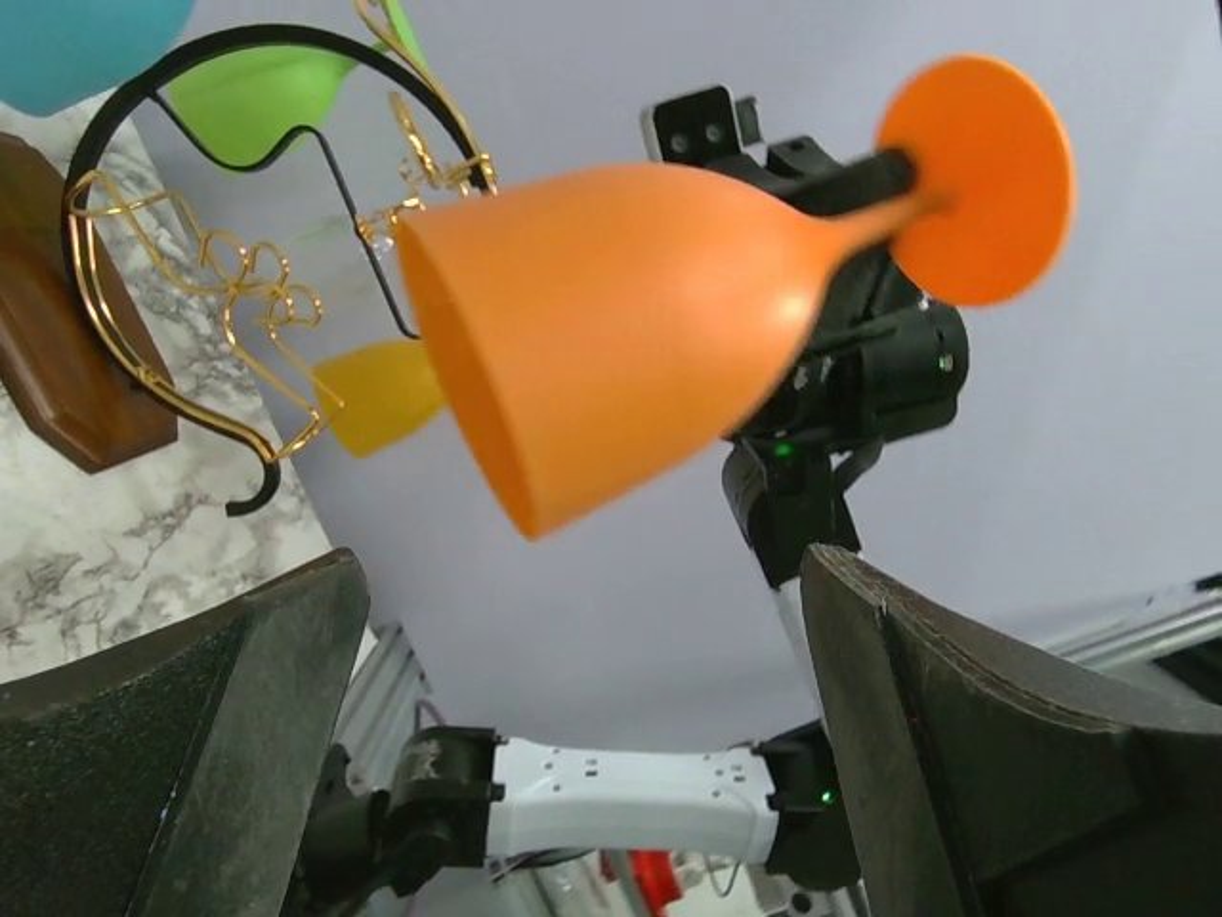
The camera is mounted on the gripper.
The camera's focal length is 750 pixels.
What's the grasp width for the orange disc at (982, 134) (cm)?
4.4

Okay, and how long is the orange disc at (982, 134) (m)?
0.071

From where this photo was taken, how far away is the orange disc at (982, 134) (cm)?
21.3

